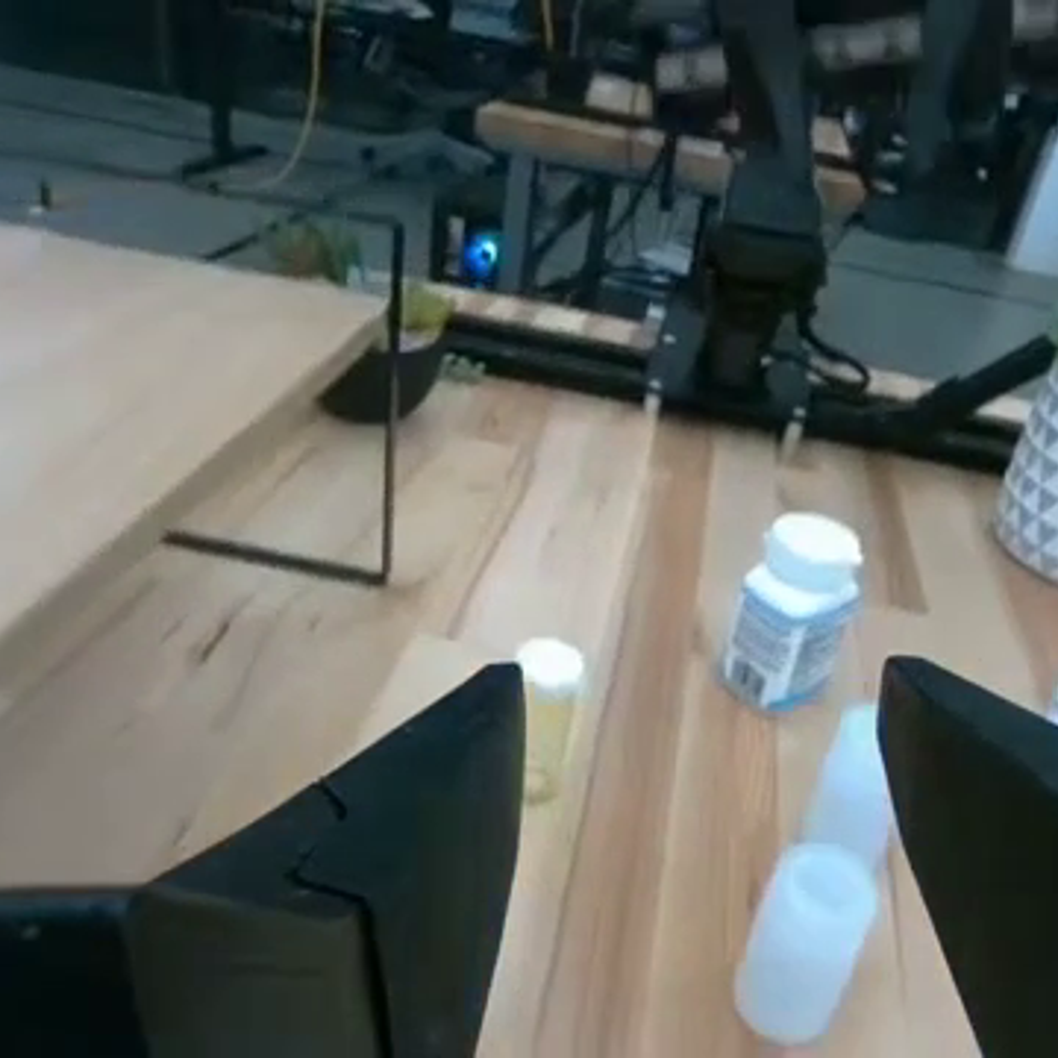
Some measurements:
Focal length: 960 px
[request] From the camera, how far is the white medicine bottle at column 797, row 603? (Unit: inches)
[reply] About 16.4 in.
[request] From the camera, how far is the small yellow bottle at column 551, row 659? (Unit: inches)
[reply] About 13.9 in.
[request] length the white medicine bottle at column 797, row 603 please
(Unit: inches)
[reply] Probably 3.6 in.
